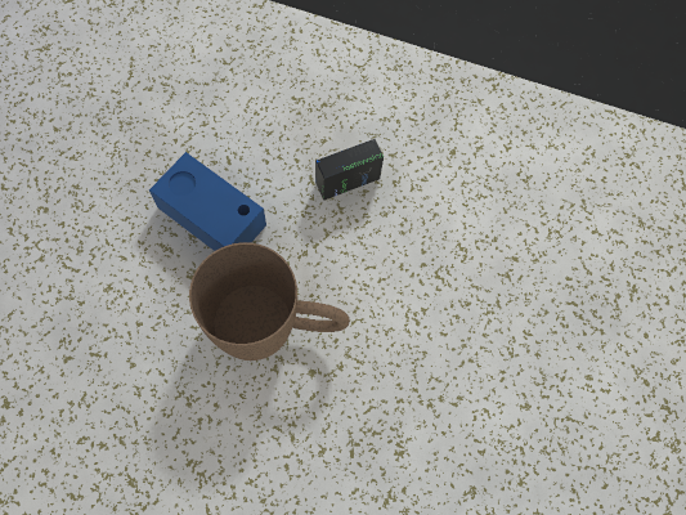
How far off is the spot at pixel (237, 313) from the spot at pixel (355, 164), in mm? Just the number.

162

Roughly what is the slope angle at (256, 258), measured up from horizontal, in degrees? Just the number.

87

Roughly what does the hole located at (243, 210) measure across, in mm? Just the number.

10

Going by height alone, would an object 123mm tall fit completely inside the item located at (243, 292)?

No

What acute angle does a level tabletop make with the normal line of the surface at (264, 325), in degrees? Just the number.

90

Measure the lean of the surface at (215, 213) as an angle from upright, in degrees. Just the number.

90

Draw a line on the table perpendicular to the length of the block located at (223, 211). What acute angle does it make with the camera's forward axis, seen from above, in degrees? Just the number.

37

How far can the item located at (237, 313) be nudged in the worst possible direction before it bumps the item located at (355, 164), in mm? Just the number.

90

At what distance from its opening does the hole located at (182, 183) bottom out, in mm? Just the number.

3

